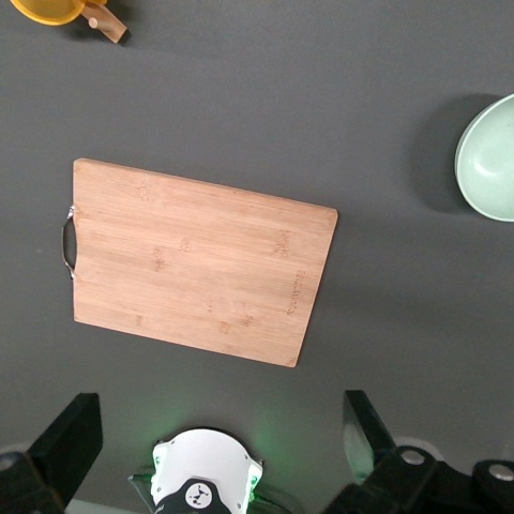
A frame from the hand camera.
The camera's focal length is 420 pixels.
Query: Where does the board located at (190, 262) sit laterally compared with the fingertips, in meters? Positive means right.
Result: -0.07
Query: Along the approach direction, how far must the gripper still advance to reach the board, in meters?
Result: 0.39
Query: up or down, tool frame, gripper line to the board, how far
In meters, please. Count up as positive.
Result: 0.03
